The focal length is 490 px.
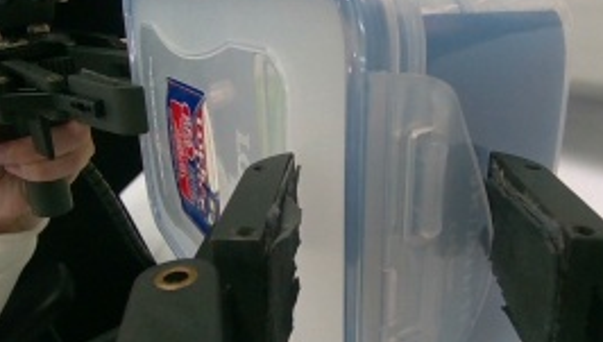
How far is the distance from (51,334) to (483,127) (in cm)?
58.3

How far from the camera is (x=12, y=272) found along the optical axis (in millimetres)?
379

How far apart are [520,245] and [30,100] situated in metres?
0.233

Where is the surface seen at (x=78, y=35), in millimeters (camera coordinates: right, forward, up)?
(-132, 307, 82)

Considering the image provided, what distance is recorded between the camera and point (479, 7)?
9.6 cm

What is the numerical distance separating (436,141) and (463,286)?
36 millimetres

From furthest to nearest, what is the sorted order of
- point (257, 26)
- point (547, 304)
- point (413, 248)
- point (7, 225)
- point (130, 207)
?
point (130, 207) → point (7, 225) → point (257, 26) → point (413, 248) → point (547, 304)

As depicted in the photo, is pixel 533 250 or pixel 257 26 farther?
pixel 257 26

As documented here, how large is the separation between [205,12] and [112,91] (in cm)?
8.0

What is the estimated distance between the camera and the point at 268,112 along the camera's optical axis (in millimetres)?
143

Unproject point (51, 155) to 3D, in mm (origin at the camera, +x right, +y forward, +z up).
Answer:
(-138, 288, 9)

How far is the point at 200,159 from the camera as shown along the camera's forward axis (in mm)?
210

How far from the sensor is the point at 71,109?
24.0 cm

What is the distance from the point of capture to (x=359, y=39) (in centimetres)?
8.4

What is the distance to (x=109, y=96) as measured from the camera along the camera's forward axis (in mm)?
236

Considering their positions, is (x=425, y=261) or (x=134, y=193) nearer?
(x=425, y=261)

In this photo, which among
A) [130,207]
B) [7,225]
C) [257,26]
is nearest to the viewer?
[257,26]

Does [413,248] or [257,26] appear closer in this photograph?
[413,248]

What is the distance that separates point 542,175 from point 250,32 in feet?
0.302

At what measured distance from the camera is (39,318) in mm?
518

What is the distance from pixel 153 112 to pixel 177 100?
1.51 inches

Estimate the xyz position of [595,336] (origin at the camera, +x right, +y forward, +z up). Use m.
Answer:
(0.044, 0.070, -0.025)

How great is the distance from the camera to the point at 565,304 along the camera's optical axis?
0.070 meters
